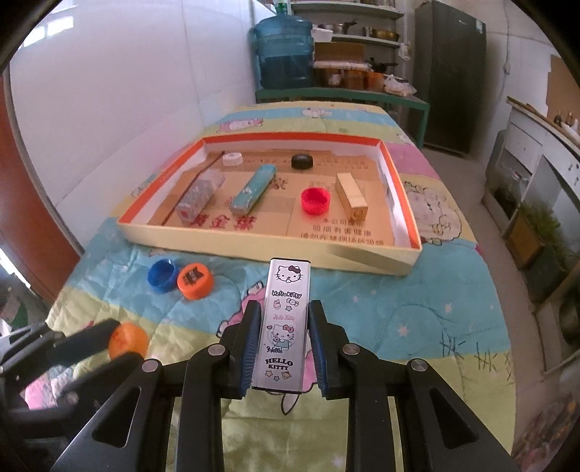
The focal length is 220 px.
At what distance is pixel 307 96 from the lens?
824 millimetres

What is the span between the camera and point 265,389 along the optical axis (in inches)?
3.75

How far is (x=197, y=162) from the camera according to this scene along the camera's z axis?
332mm

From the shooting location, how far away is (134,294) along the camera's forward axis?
0.172 meters

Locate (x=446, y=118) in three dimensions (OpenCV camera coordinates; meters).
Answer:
(1.410, -1.135, 1.332)

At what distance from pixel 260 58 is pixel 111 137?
0.880 metres

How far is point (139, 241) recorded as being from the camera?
0.681ft

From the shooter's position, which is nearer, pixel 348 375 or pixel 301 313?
pixel 348 375

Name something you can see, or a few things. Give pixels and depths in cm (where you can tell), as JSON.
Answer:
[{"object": "long white Hello Kitty case", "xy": [284, 320], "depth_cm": 11.4}, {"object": "teal box", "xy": [252, 192], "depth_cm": 23.4}, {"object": "black cap", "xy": [302, 160], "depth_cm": 27.7}, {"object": "white cap", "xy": [231, 159], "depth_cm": 30.0}, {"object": "clear box", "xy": [199, 197]}, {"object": "red cap", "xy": [315, 200], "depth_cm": 23.2}]

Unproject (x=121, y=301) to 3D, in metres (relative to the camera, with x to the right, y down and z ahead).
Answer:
(-0.156, 0.051, 0.166)

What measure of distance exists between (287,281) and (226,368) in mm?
65

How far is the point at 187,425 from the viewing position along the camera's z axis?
4.2 centimetres

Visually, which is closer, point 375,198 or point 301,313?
point 301,313

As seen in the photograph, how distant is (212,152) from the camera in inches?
13.97

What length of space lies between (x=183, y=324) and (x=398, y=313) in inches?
6.48

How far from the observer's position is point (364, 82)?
2.582 feet

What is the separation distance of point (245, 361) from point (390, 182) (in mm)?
245

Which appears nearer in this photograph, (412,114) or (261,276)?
(261,276)
